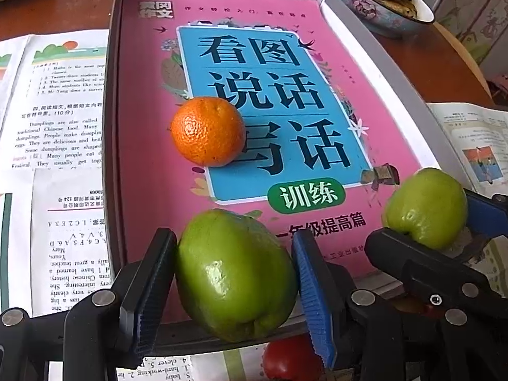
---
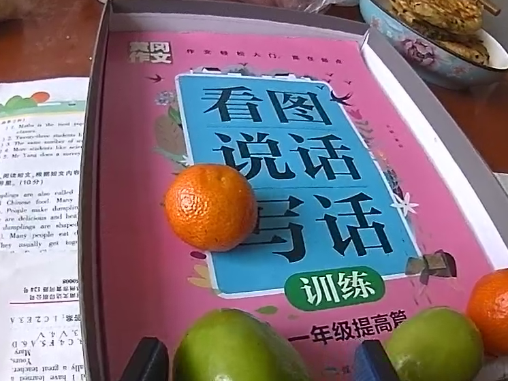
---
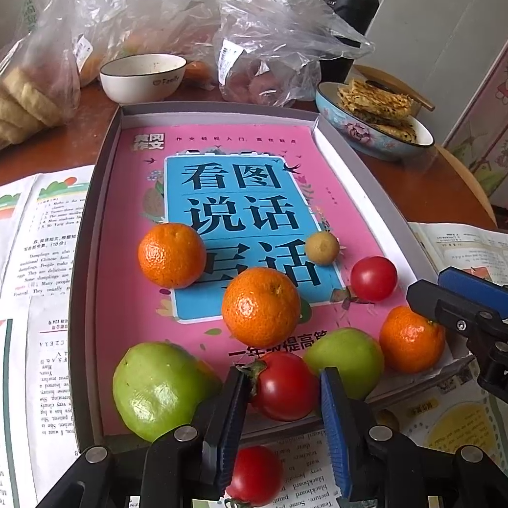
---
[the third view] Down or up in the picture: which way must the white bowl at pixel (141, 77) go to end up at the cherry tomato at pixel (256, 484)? Down.
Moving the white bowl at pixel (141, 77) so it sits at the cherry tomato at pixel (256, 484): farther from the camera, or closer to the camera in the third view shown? Closer.
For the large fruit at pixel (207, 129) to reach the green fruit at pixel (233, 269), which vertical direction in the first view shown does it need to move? Down.
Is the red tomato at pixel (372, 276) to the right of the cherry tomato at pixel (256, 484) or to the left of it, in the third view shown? Right.
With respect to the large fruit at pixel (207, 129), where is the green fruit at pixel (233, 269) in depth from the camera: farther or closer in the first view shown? Closer.
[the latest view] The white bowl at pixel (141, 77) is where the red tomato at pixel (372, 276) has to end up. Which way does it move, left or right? Left.
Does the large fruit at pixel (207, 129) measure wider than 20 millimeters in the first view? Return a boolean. True
